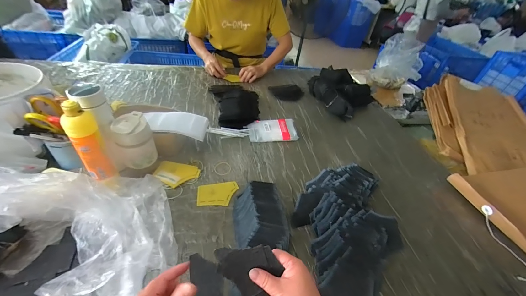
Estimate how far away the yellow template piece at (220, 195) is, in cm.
58.8
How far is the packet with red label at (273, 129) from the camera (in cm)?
79.9
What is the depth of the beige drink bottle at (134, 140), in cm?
57.1
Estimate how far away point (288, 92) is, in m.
1.014
